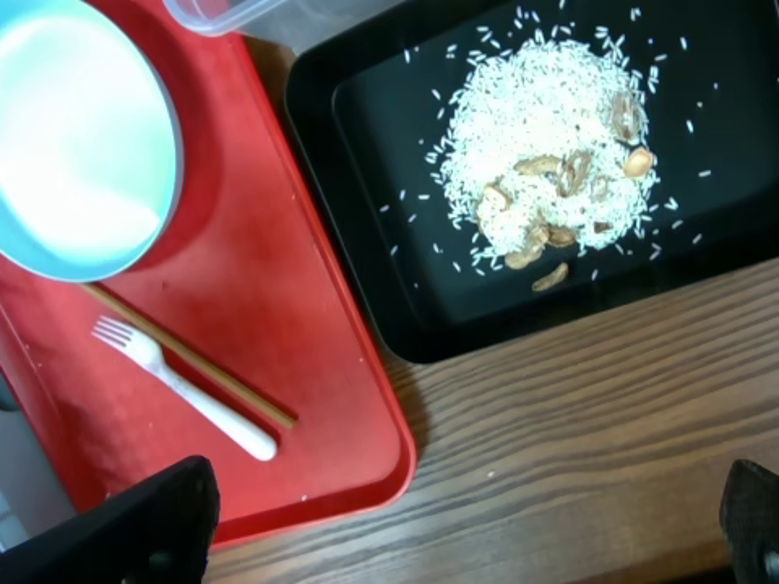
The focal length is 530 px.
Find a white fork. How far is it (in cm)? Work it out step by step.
Location: (111, 331)
Edge pixels: (99, 319), (275, 452)
Size in the image = √((275 − 99)² + (452 − 319)²) = 221 px
Physical size ≈ 16.6 cm
Distance from the camera = focal length × physical size / size in the image = 530 × 16.6 / 221 = 39.8 cm
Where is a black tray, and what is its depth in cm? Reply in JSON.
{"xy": [774, 127], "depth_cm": 28.2}
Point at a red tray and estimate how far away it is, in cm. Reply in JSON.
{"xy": [237, 284], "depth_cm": 36.2}
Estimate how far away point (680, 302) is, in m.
0.32
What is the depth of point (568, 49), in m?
0.29
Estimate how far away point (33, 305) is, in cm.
39.7
